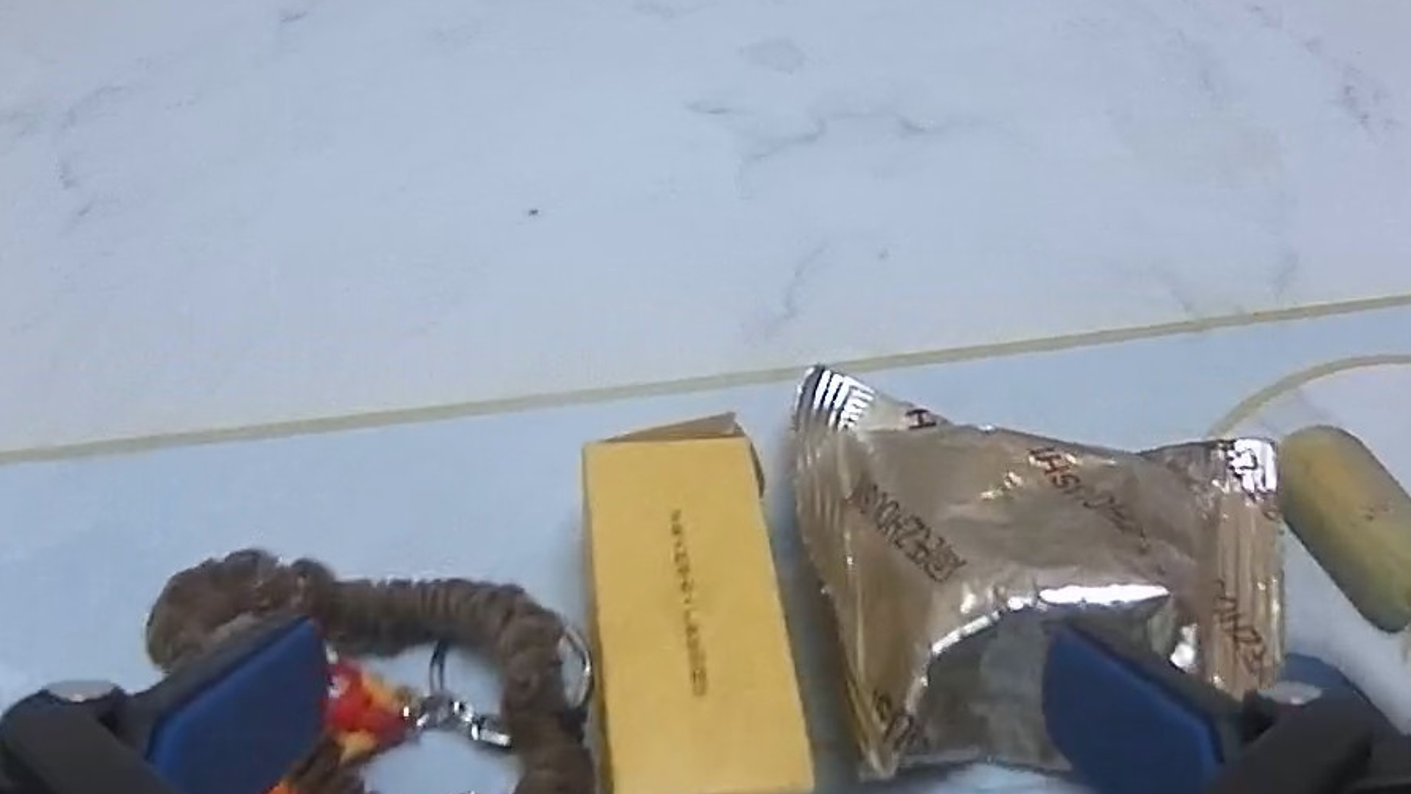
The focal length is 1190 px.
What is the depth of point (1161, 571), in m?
0.18
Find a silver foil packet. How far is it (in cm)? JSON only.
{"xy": [952, 545], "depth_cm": 19.1}
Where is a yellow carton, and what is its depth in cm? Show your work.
Position in the image: (697, 682)
Endpoints: (597, 660), (787, 637)
Size in pixels = sqrt((787 - 597)^2 + (660 - 637)^2) = 191 px
Physical size: about 3.0 cm
Distance = focal length * physical size / size in pixels = 1190 * 3.0 / 191 = 18.7 cm
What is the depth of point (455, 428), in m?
0.25
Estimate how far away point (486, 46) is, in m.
0.35
